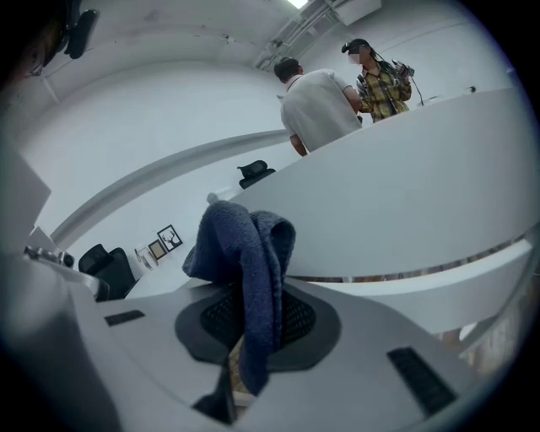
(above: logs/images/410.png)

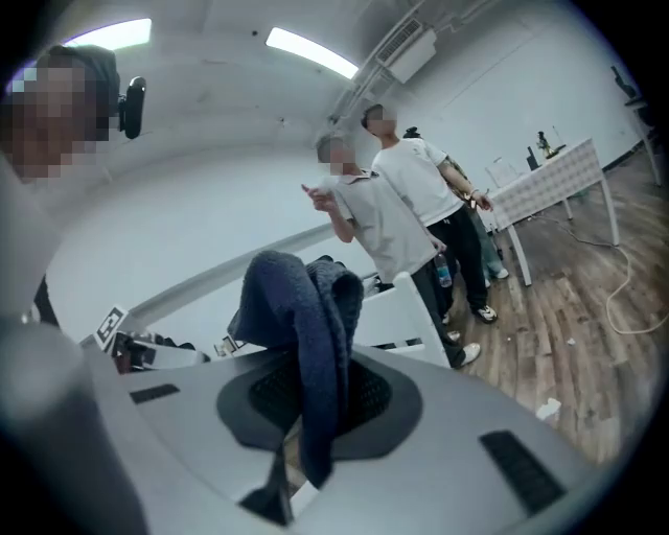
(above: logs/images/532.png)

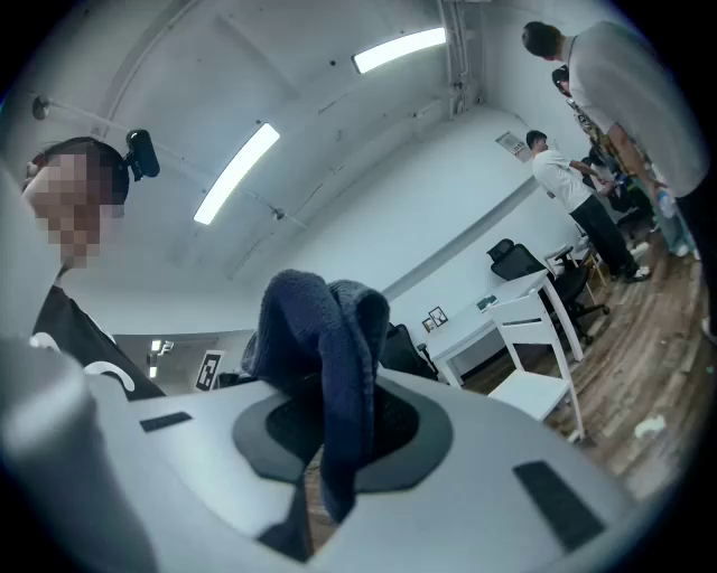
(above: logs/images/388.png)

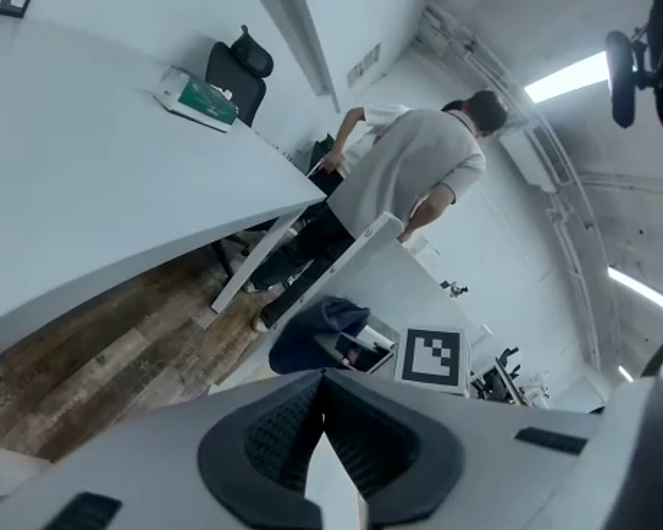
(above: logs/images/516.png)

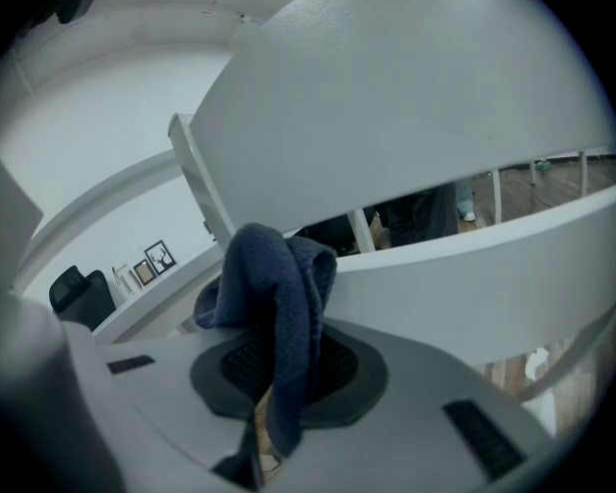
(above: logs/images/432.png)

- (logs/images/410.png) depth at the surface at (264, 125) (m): 1.51
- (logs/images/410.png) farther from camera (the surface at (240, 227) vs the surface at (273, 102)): surface at (273, 102)
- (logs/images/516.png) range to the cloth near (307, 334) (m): 0.27
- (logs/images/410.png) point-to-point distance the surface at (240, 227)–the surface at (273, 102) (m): 2.51
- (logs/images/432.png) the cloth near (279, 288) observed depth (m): 0.06
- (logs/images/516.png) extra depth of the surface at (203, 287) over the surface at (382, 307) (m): 0.68
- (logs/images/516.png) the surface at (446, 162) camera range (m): 0.74
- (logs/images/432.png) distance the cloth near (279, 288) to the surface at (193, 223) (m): 1.21
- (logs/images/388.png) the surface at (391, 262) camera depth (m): 2.01
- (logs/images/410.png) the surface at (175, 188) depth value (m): 1.01
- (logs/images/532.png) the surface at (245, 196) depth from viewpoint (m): 1.55
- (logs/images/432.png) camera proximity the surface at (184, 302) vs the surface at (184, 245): surface at (184, 302)
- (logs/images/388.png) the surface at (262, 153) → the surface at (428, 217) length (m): 1.89
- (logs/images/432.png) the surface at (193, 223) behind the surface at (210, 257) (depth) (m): 0.74
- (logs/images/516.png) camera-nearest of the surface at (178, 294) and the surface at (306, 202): surface at (306, 202)
